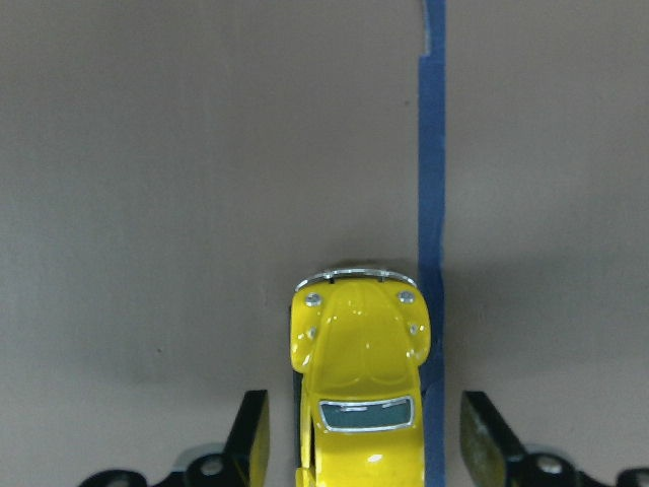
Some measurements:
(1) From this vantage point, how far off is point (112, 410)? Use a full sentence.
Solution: Point (112, 410) lies at roughly 17.6 cm from the camera.
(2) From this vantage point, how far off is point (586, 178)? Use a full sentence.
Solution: Point (586, 178) lies at roughly 17.7 cm from the camera.
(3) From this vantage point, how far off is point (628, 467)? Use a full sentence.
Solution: Point (628, 467) lies at roughly 19.4 cm from the camera.
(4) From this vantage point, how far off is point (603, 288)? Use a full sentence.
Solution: Point (603, 288) lies at roughly 18.4 cm from the camera.
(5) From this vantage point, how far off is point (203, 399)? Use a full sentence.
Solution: Point (203, 399) lies at roughly 17.8 cm from the camera.
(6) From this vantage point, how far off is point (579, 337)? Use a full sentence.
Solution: Point (579, 337) lies at roughly 18.5 cm from the camera.
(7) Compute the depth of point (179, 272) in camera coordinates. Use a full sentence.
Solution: The range from the camera to point (179, 272) is 17.1 cm.
